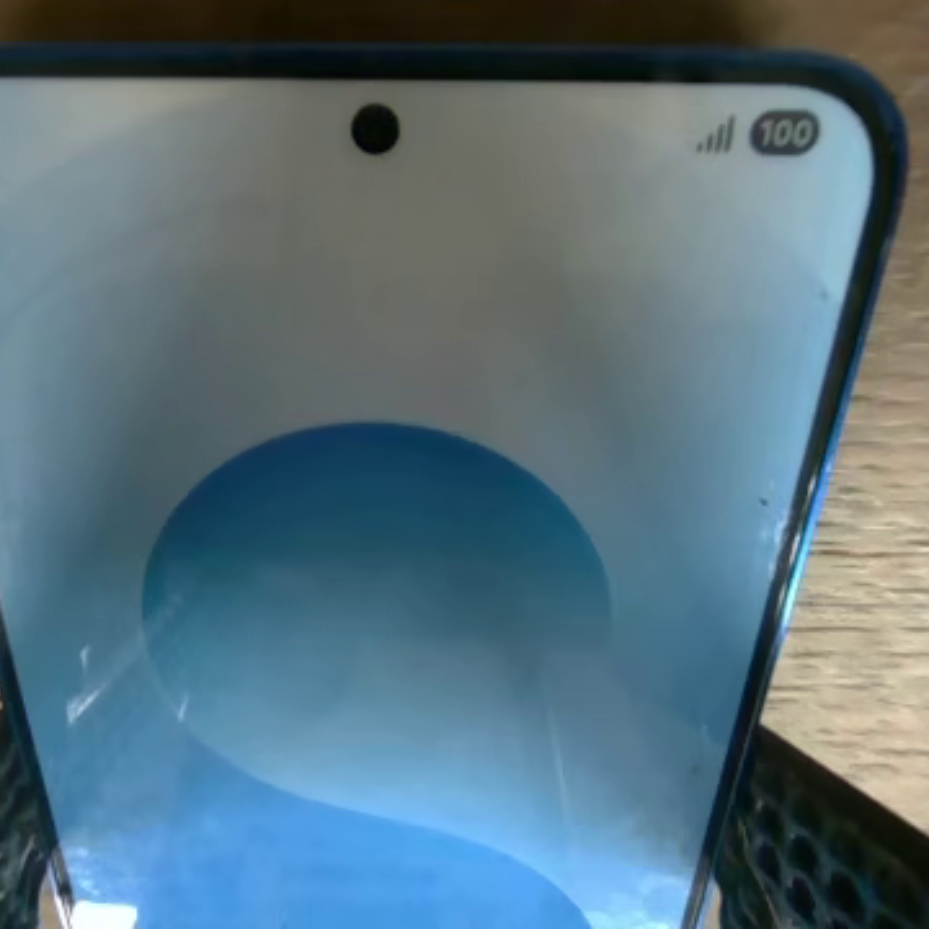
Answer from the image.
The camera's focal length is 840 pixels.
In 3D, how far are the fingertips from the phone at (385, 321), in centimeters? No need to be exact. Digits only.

5

